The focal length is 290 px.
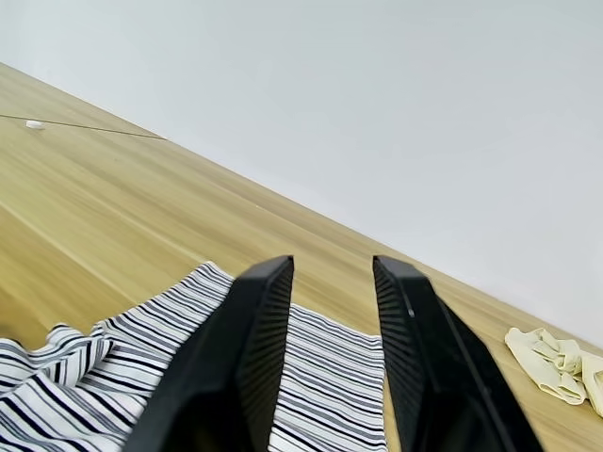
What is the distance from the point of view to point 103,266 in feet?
1.091

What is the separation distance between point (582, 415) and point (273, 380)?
0.553 metres

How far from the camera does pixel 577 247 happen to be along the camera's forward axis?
55.0 centimetres

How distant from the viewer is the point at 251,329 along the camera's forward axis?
6.0 cm

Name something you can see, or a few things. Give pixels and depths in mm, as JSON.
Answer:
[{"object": "crumpled beige cloth", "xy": [556, 353], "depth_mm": 479}]

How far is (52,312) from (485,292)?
0.726m

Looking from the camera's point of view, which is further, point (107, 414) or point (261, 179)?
point (261, 179)

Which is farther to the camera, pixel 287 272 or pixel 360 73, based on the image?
pixel 360 73

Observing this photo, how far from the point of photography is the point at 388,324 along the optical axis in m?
0.075

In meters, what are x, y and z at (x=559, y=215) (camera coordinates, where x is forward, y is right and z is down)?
(0.545, 0.489, -0.052)

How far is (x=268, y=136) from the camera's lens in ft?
2.259

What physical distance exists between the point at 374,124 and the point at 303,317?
445 mm

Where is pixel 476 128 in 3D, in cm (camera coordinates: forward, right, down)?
(54.9, 33.0, -21.8)

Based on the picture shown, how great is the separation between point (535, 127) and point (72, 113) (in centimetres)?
106.6

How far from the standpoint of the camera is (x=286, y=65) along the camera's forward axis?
2.070ft

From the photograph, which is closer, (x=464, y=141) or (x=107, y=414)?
(x=107, y=414)

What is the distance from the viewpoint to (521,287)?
0.598m

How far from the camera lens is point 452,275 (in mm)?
638
